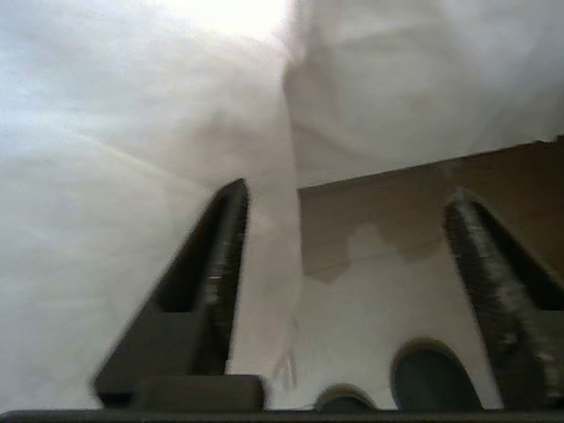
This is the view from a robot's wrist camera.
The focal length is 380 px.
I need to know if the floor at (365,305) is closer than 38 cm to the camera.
no
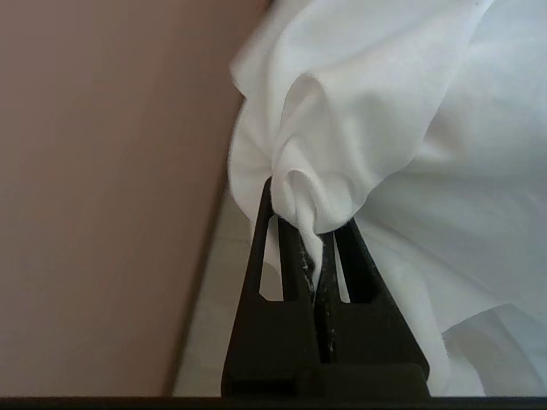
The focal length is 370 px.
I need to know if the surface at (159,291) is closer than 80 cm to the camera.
no
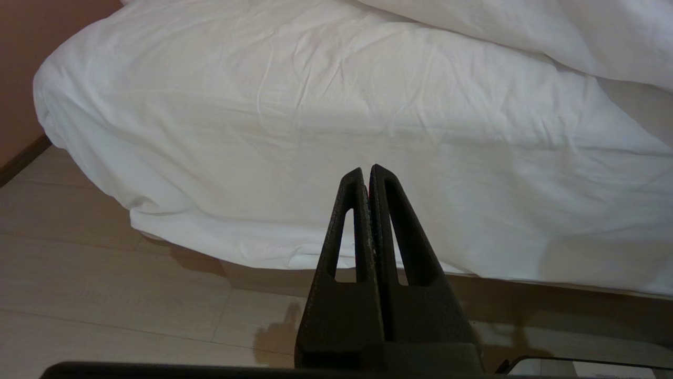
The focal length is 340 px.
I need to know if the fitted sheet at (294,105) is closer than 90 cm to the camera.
yes
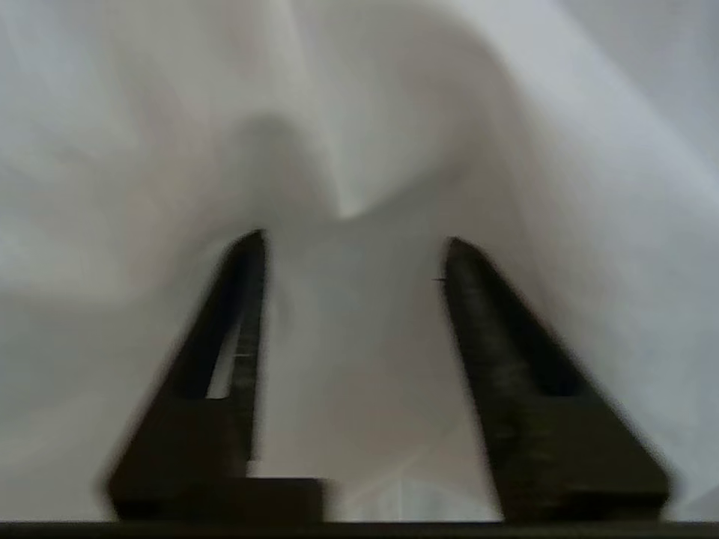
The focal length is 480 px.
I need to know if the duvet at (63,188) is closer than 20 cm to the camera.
yes
